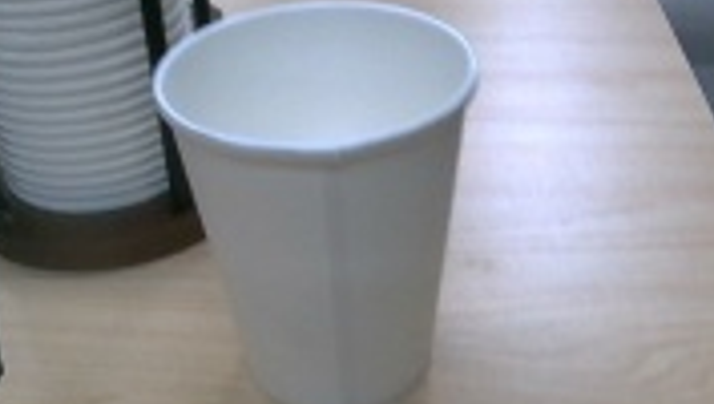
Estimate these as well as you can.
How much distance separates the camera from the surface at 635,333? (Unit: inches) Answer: About 10.1 in
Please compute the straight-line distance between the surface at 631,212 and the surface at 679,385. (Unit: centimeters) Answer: About 7.9 cm
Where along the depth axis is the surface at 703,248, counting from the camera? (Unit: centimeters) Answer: About 28.5 cm
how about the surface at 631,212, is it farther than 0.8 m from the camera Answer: No
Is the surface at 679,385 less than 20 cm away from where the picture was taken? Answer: No
